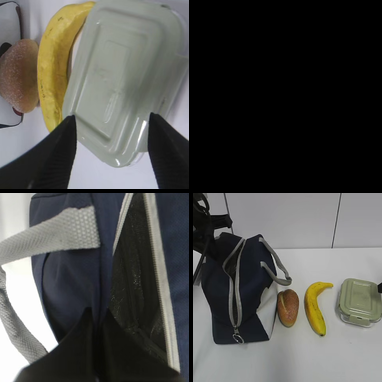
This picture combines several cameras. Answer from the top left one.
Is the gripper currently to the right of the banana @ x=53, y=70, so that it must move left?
Yes
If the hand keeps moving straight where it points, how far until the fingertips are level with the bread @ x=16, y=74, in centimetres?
16.8cm
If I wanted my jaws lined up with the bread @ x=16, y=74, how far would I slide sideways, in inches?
Left by 5.3in
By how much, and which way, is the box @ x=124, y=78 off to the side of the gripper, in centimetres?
Right by 1.2cm
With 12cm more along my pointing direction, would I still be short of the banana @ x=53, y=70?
Yes
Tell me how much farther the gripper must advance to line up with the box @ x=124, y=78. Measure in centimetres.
5.2cm
